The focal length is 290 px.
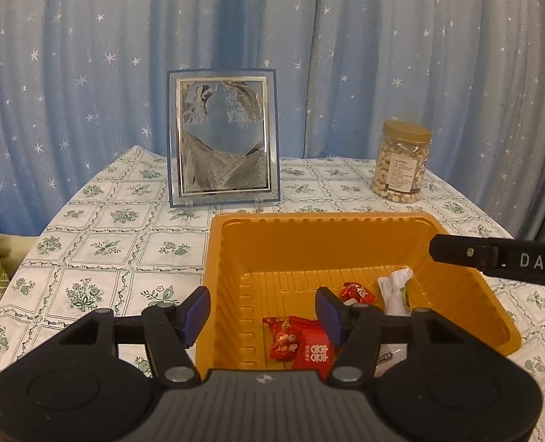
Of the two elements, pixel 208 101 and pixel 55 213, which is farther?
pixel 55 213

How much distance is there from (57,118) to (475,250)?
0.87 metres

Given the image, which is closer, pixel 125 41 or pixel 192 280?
pixel 192 280

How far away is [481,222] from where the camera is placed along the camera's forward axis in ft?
1.46

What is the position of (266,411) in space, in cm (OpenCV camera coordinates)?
(-0.1, 3.8, 4.8)

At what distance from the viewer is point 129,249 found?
0.34 metres

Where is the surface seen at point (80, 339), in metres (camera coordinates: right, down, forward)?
(-0.061, 0.038, 0.071)

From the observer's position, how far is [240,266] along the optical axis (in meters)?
0.32

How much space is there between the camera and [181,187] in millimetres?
422

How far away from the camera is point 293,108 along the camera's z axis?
2.097 ft

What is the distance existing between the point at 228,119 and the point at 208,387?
0.42 metres

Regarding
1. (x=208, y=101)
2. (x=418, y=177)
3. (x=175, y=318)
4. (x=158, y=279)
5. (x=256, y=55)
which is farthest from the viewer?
(x=256, y=55)

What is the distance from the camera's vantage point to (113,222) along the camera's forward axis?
394 millimetres

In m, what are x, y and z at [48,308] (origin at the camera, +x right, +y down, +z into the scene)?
(-0.254, 0.101, 0.241)

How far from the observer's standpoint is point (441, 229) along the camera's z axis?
306mm

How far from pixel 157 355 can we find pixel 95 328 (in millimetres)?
32

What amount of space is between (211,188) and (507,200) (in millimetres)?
1288

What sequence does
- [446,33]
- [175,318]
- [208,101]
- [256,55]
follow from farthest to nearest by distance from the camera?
[446,33], [256,55], [208,101], [175,318]

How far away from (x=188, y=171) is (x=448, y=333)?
409 mm

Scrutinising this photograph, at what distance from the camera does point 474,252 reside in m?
0.15

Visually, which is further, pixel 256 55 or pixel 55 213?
pixel 55 213

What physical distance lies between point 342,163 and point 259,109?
0.31 metres

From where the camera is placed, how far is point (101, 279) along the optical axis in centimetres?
29.2
